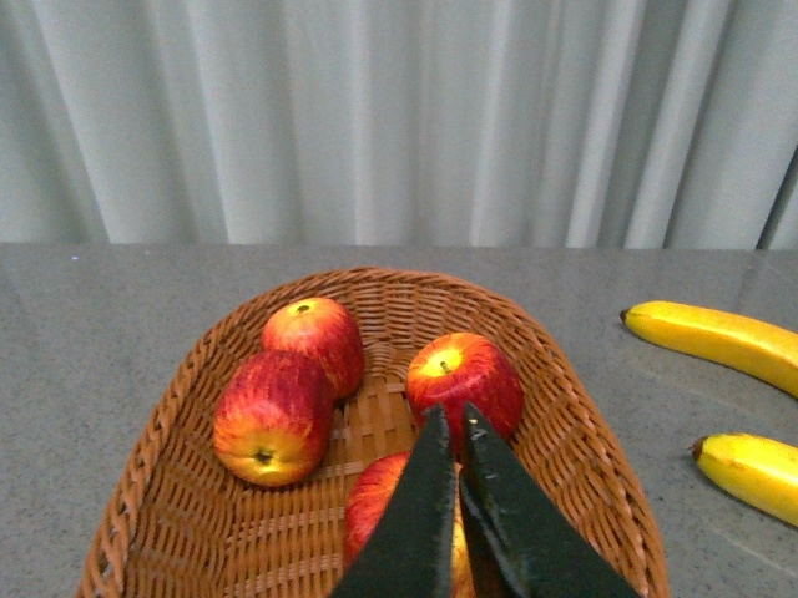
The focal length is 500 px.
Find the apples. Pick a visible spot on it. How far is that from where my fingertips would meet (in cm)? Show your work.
Where the fingertips would meet: at (442, 411), depth: about 10.2 cm
Apples: at (466, 374), depth: about 27.5 cm
Forward = object depth - fingertip depth = 27.5 - 10.2 = 17.3 cm
Right of the fingertips: about 2.9 cm
Down from the fingertips: about 1.6 cm
Straight-line distance = sqrt(forward^2 + right^2 + down^2) = sqrt(17.3^2 + 2.9^2 + 1.6^2) = 17.6 cm
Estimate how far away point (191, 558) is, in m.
0.235
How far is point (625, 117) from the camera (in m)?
0.558
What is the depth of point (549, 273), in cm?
55.7
